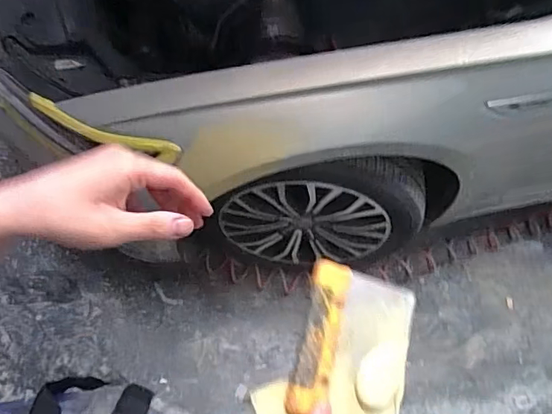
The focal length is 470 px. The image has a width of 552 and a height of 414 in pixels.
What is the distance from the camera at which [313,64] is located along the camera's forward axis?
37.92 inches

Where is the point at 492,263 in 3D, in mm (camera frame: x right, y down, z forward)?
(802, 214, 1815)

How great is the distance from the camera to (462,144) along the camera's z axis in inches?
43.60

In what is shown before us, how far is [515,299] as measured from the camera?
1776 mm

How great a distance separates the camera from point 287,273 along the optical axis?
1643mm

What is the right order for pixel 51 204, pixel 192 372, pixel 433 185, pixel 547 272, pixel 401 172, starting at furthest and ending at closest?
pixel 547 272 > pixel 192 372 > pixel 433 185 > pixel 401 172 > pixel 51 204

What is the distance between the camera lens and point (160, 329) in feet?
5.137

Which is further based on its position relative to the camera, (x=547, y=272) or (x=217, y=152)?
(x=547, y=272)

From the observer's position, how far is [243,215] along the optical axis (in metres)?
1.368

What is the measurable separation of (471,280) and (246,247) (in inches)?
33.54

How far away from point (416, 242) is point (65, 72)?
51.07 inches

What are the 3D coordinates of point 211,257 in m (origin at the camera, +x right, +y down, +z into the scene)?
(-0.233, 0.181, 1.662)

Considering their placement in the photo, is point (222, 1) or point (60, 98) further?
point (222, 1)

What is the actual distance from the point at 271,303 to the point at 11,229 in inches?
52.77

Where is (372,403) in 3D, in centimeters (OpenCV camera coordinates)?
(9.6, 19.8, 47.2)

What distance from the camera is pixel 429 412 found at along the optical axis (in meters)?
1.527

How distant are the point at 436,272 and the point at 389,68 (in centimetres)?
99.9

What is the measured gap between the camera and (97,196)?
0.331m

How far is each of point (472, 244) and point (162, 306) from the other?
46.14 inches

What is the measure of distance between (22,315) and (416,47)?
146.6 cm

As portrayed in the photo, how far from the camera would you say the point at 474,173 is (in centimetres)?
145.3

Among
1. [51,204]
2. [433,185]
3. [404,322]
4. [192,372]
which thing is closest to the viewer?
[51,204]

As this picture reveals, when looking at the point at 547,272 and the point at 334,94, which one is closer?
the point at 334,94
